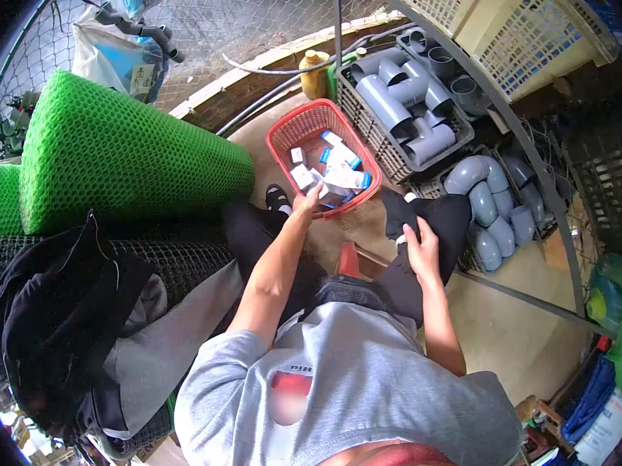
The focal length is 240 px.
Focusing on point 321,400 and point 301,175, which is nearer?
point 321,400

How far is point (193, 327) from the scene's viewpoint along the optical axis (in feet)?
1.33

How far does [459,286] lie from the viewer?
114.1 cm

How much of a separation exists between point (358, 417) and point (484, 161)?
928 millimetres

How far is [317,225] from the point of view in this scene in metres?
1.20

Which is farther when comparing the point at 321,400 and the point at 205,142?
the point at 205,142

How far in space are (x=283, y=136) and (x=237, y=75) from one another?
422 millimetres

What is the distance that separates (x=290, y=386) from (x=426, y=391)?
0.504ft

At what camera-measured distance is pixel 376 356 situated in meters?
0.28

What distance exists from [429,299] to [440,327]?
0.06m

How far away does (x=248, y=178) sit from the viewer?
106.1 cm

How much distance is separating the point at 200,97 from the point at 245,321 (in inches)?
43.98

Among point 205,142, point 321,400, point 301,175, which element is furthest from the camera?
point 301,175

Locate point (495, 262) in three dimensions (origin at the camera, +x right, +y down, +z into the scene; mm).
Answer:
(715, 113, 728)

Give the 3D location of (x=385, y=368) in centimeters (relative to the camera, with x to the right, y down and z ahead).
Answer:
(8.9, 16.6, 25.0)

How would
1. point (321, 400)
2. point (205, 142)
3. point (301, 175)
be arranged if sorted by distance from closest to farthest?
point (321, 400), point (205, 142), point (301, 175)

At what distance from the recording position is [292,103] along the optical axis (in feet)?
3.70

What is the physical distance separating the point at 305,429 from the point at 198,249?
547 millimetres

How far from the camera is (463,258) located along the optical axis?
89.1 cm

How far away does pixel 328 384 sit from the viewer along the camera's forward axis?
0.22 meters

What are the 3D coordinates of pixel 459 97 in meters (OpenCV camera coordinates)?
(0.521, -0.488, 0.628)

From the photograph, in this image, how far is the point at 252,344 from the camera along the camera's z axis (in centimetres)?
28.6
